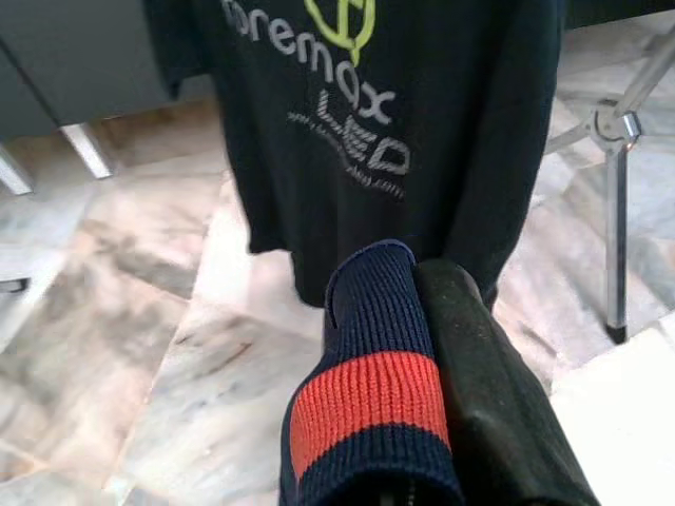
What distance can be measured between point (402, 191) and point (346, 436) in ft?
0.91

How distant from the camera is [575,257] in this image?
84.8 centimetres

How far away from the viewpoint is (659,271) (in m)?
0.82

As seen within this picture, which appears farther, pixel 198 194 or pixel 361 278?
pixel 198 194

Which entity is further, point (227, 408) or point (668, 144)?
point (668, 144)

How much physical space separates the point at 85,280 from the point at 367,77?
0.81m

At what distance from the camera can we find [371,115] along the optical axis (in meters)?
0.29

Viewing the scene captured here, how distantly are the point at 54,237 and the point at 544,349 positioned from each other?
3.377 ft

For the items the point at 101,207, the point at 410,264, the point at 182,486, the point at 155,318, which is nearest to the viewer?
the point at 410,264

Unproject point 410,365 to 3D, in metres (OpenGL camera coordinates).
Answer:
(0.010, -0.016, -0.059)

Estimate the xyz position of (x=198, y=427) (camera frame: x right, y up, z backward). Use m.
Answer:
(-0.227, -0.289, -0.685)

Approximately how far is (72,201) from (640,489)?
48.10 inches

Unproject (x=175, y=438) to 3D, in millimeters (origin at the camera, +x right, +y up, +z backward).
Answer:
(-262, -303, -677)

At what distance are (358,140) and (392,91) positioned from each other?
0.203ft

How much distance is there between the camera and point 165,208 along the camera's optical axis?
967 mm

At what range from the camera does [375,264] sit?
3.14 inches

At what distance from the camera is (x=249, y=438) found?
67.1cm

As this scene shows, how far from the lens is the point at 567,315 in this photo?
2.538ft

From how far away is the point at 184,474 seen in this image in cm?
64.4

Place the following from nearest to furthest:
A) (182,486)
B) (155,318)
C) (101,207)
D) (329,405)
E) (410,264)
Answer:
(329,405) < (410,264) < (182,486) < (155,318) < (101,207)

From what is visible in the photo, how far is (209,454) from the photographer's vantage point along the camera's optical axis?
25.95 inches

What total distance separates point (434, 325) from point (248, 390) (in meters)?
0.71

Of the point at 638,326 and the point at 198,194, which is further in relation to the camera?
the point at 198,194
